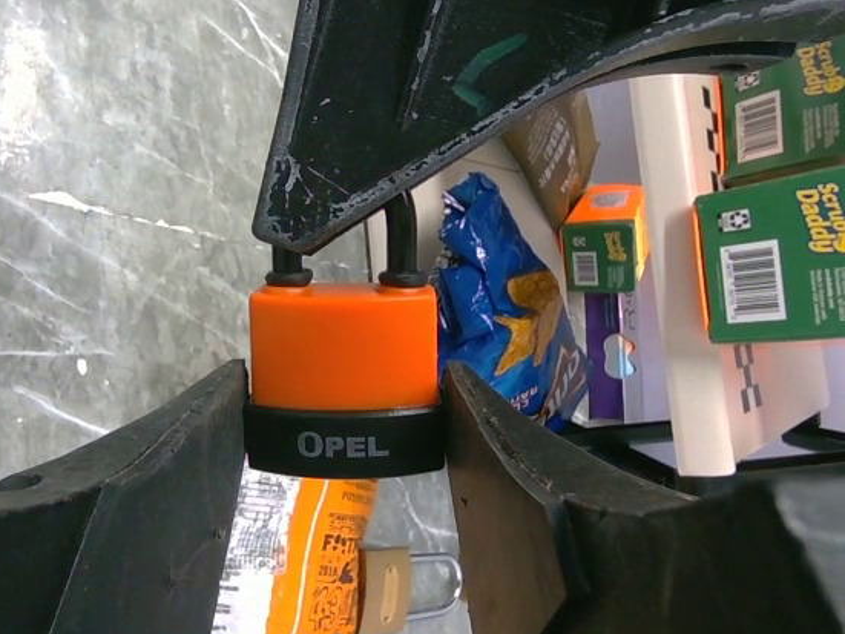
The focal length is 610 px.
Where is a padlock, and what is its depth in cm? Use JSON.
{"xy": [345, 378], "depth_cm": 12.9}
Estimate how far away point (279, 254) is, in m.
0.134
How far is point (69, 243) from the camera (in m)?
0.314
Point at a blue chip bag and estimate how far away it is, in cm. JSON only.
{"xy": [505, 327], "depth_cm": 38.9}
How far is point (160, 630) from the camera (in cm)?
8.6
